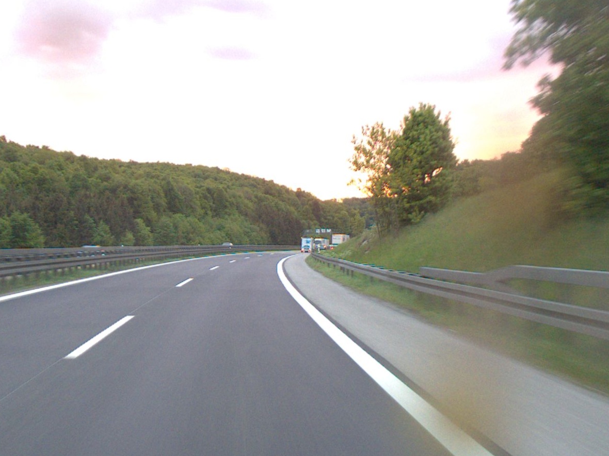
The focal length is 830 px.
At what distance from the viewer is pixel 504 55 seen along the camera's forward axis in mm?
28288

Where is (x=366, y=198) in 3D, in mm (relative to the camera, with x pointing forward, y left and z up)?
(61746, -4499, 2044)

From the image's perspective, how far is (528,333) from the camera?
1306cm

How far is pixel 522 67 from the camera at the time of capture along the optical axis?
2851cm

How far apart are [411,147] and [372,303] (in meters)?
37.6

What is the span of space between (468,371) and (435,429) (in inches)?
136

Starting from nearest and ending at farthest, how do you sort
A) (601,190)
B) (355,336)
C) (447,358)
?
1. (447,358)
2. (355,336)
3. (601,190)

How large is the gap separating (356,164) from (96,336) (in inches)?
1791

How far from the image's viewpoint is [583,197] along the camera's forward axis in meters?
24.1

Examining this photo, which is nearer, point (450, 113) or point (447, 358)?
point (447, 358)

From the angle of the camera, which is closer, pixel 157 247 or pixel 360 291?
pixel 360 291

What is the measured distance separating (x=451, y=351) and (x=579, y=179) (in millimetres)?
15278

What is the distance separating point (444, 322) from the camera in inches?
648

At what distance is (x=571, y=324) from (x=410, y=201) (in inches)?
1930

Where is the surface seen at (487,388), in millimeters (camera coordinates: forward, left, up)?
(9328, -2013, -1687)

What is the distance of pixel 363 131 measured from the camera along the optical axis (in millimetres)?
57451

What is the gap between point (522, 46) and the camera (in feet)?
92.1

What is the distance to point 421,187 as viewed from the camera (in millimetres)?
60709

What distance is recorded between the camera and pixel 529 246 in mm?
25725

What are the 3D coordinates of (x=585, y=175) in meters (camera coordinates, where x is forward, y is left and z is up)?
(26.16, -8.55, 1.51)

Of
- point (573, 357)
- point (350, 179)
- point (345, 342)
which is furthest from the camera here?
point (350, 179)

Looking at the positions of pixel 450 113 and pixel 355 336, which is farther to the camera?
pixel 450 113

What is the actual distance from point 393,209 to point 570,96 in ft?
119
